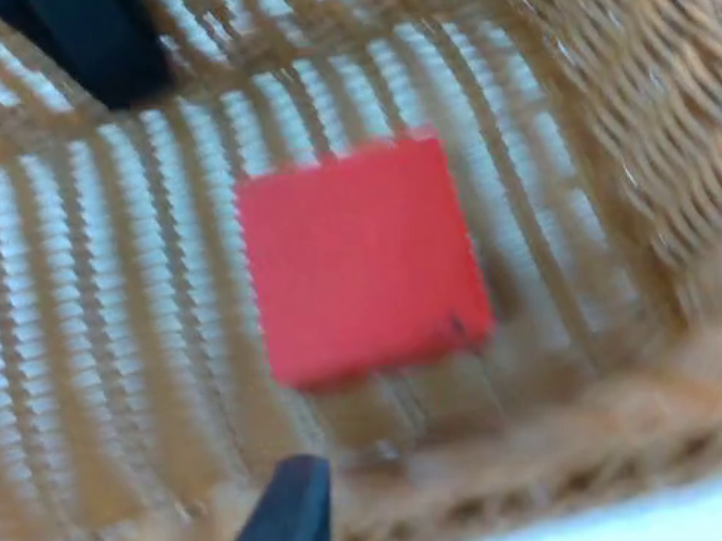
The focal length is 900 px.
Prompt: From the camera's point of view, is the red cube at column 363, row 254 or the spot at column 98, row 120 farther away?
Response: The spot at column 98, row 120

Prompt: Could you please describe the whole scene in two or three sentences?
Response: A red block sits in a tan woven basket, with pale light showing through the gaps in the weave. Dark gripper fingers reach in from the upper left and the bottom of the view. The picture is somewhat blurry, and a bright white area is visible beyond the basket's rim at the lower right.

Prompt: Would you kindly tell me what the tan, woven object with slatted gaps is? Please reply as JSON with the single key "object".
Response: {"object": "woven basket"}

